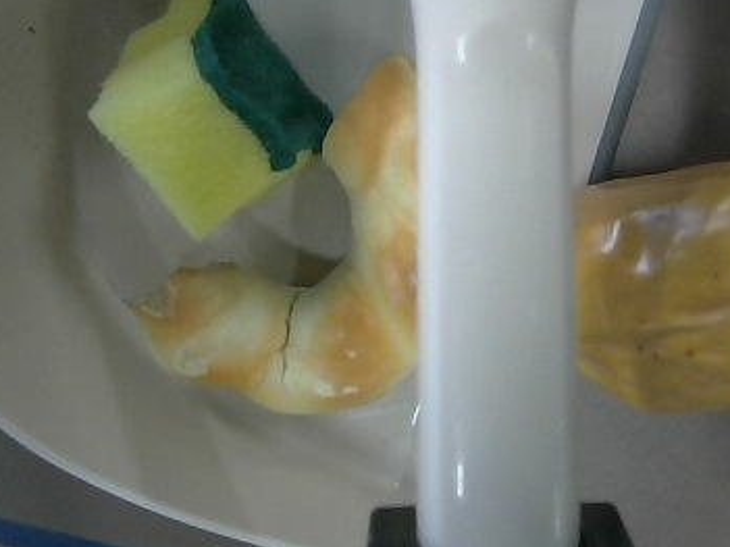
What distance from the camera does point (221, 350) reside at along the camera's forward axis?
0.850 ft

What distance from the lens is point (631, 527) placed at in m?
0.271

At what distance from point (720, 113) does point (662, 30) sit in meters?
0.025

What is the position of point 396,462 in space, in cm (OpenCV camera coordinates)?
(0.9, 5.2, 26.9)

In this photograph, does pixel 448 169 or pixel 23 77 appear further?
pixel 23 77

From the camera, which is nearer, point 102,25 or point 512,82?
point 512,82

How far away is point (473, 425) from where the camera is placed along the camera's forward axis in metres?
0.143

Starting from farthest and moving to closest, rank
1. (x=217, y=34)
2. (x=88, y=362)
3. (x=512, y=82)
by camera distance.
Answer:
(x=88, y=362)
(x=217, y=34)
(x=512, y=82)

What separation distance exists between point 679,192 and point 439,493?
0.100 meters

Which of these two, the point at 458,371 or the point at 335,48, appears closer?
the point at 458,371

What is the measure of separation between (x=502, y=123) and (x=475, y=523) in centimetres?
5.9

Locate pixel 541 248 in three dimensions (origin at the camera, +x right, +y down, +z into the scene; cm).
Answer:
(2.6, -0.4, 14.3)

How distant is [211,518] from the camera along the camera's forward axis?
0.247 metres

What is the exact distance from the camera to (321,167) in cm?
26.4

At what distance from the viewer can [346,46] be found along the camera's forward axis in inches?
10.03

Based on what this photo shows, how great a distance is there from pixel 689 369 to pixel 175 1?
0.532 ft

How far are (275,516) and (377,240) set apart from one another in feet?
0.256

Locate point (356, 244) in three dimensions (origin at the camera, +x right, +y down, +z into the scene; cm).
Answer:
(-0.2, -0.7, 24.1)

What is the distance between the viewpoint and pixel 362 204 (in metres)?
0.232

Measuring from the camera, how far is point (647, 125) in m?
0.240

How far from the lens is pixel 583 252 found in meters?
0.215

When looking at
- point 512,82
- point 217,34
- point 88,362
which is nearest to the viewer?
point 512,82
